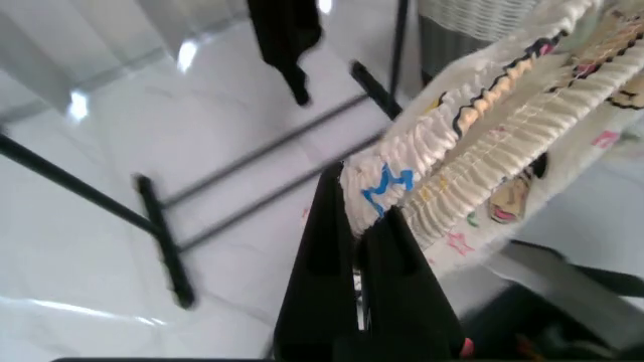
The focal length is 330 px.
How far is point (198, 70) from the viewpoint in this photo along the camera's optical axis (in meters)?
1.11

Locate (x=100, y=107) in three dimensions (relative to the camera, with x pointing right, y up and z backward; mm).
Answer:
(-729, 256, -1076)

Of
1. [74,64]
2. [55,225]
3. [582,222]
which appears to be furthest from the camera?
[74,64]

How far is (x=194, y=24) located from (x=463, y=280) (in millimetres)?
1178

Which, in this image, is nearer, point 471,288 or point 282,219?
point 471,288

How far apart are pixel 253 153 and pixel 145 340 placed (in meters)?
0.53

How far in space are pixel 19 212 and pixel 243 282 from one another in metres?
0.70

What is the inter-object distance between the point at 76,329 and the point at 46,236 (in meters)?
0.28

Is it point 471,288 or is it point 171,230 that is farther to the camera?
point 171,230

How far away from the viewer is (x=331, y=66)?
1.07 m

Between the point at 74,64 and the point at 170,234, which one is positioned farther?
the point at 74,64

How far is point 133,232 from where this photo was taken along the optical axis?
0.86 meters

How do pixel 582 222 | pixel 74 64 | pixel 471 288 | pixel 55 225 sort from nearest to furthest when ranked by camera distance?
pixel 471 288, pixel 582 222, pixel 55 225, pixel 74 64

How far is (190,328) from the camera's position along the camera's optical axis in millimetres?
735

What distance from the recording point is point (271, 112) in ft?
3.30

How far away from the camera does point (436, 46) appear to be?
2.325 feet

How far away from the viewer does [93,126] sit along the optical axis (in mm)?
1045

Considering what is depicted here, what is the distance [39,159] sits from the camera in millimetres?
504

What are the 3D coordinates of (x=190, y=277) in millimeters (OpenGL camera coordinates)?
(-311, -226, -788)

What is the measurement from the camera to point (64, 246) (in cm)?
85.5

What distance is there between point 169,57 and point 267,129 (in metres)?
0.50

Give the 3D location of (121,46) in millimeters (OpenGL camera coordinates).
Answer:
(-669, 465, -1093)

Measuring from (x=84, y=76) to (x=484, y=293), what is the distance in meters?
1.32
